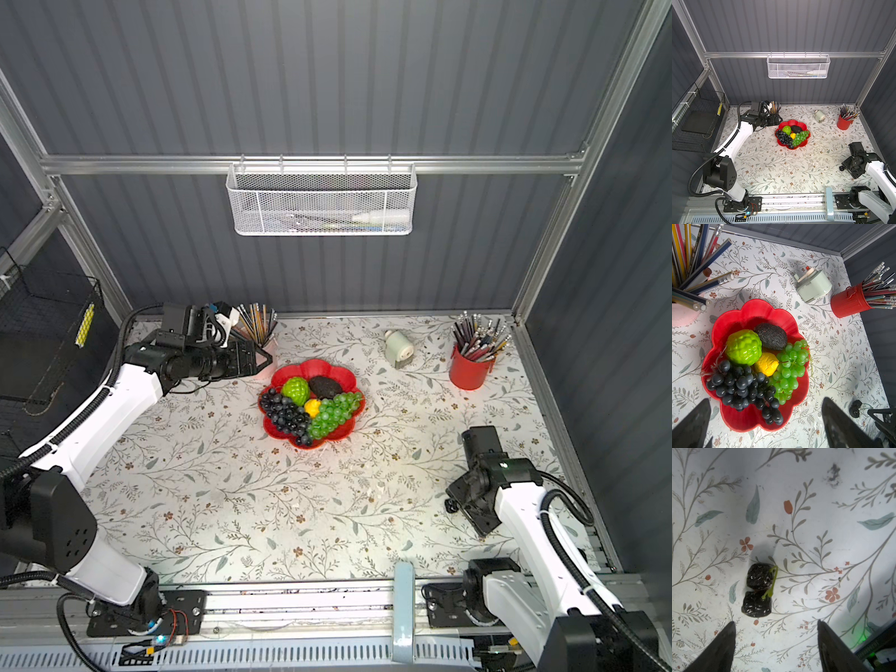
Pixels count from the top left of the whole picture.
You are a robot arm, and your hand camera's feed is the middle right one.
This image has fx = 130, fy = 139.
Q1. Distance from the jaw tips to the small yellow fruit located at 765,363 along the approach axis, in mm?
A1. 161mm

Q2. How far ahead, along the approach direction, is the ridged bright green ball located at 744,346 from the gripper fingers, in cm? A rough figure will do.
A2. 14cm

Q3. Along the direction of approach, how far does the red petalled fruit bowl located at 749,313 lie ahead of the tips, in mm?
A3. 233mm

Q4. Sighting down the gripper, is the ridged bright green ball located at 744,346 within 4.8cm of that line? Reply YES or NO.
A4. NO

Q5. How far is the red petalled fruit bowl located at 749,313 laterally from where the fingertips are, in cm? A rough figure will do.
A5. left by 3cm

